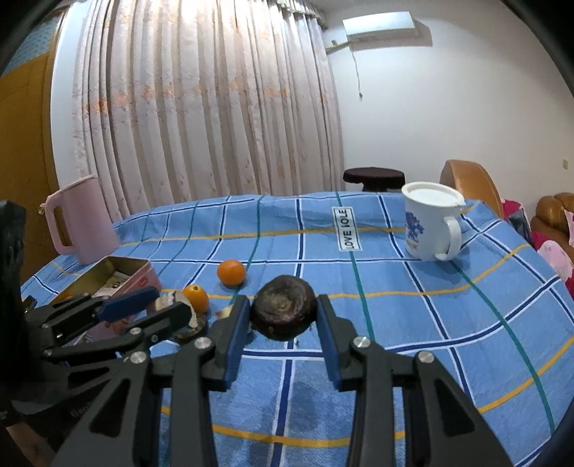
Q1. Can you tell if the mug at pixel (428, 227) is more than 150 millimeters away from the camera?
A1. yes

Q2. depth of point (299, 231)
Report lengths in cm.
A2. 38.0 centimeters

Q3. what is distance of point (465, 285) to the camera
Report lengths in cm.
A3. 20.2 centimeters

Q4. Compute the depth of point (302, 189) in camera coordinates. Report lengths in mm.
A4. 2083 millimeters

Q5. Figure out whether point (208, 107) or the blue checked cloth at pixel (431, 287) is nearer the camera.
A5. the blue checked cloth at pixel (431, 287)

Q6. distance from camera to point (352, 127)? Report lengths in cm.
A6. 220.3 centimeters

